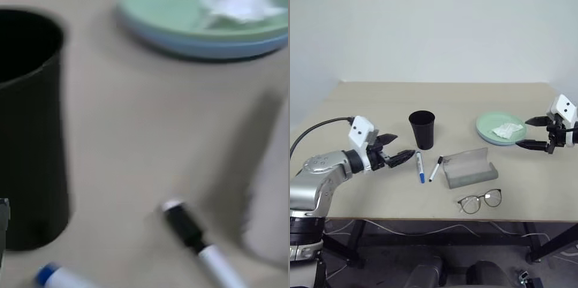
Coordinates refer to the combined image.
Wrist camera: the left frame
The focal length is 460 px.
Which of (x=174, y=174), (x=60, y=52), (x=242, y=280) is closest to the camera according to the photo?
(x=60, y=52)

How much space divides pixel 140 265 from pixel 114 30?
0.850 ft

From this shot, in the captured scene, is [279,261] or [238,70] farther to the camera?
[238,70]

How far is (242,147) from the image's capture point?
1.043ft

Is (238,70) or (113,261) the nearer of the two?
(113,261)

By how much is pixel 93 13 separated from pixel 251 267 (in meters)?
0.32

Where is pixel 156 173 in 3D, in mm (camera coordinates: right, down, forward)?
(7, 19, 298)

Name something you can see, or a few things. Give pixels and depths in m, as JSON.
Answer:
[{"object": "light blue plate", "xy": [221, 49], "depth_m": 0.390}]

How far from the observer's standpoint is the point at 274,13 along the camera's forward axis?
17.38 inches

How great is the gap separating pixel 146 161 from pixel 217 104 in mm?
84

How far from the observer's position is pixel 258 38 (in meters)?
0.39

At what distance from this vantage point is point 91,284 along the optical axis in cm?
23.8

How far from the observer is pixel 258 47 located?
0.40m

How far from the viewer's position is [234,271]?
0.25 meters

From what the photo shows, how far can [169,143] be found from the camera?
32.0cm

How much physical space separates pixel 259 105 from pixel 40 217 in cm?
19.4

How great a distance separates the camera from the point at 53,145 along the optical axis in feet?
0.73

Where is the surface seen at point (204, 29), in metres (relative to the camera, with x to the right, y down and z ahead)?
(0.055, -0.106, 0.427)
